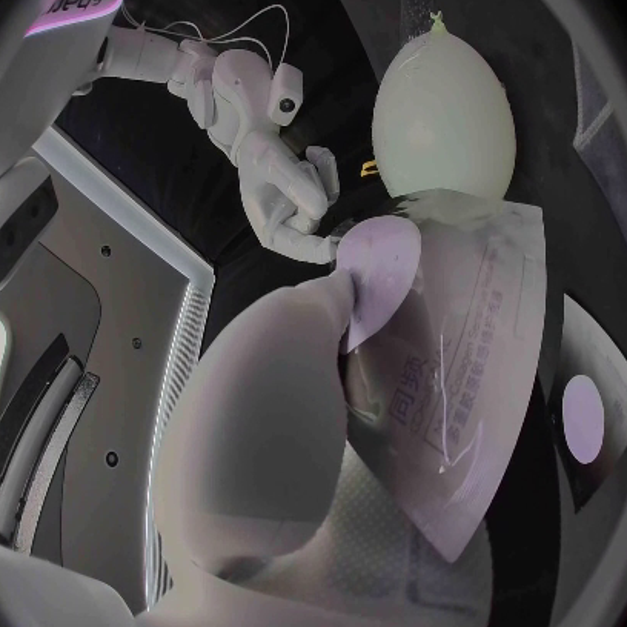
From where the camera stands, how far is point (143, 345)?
1.173m

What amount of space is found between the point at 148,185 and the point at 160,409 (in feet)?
4.498

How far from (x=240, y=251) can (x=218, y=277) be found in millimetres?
360

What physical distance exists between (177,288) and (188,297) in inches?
4.46

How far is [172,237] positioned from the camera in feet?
4.912

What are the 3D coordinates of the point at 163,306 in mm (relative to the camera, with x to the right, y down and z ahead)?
(-1163, -54, 1363)

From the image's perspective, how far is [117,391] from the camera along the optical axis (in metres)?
0.943

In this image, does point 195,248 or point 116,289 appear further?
point 195,248

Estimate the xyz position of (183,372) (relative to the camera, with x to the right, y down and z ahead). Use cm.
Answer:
(-100.1, 36.2, 138.7)

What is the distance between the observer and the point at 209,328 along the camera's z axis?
1.589 m

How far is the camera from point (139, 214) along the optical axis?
49.23 inches

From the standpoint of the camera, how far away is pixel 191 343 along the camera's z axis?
59.41 inches

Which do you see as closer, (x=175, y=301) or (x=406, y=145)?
(x=406, y=145)

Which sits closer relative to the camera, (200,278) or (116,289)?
(116,289)

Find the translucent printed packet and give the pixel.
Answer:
(460, 372)

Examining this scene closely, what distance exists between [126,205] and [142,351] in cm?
95.8

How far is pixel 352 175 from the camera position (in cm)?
111.2

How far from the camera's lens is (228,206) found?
4.456 ft
